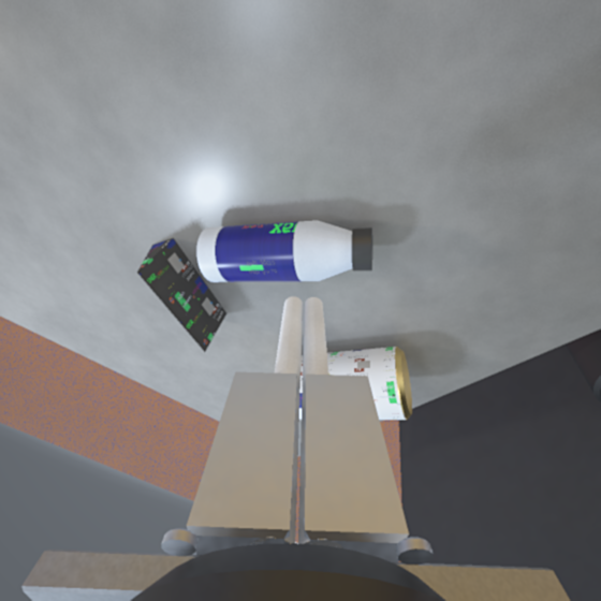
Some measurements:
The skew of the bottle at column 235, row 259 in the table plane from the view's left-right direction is 10°.
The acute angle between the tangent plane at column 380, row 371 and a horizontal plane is 71°.
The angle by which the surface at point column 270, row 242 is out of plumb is 39°.
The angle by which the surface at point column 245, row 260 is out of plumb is 71°.
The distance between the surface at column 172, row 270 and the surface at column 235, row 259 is 8.0 cm.
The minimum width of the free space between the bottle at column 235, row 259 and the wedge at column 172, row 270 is 4.1 cm.
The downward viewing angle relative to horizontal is 47°.
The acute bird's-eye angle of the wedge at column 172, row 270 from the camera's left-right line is 68°.
